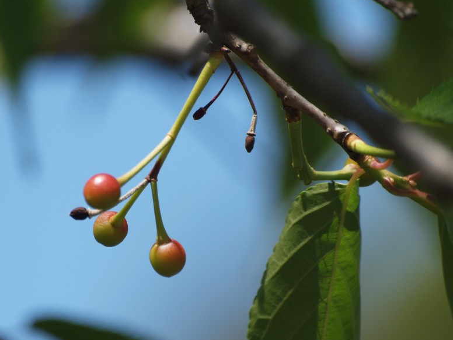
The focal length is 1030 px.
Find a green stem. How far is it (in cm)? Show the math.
Location: (179, 120)
Endpoints: (123, 184), (222, 53)
Size in pixels = sqrt((222 - 123)^2 + (184 - 53)^2) = 164 px
Physical size: about 3.7 cm
Depth = focal length * physical size / size in pixels = 1030 * 3.7 / 164 = 23.2 cm
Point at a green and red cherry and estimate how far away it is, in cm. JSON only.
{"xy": [102, 191], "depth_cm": 23.2}
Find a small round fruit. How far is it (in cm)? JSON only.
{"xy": [167, 258], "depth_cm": 25.2}
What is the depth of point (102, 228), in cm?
24.6
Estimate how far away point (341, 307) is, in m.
0.265
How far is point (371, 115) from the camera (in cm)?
16.4
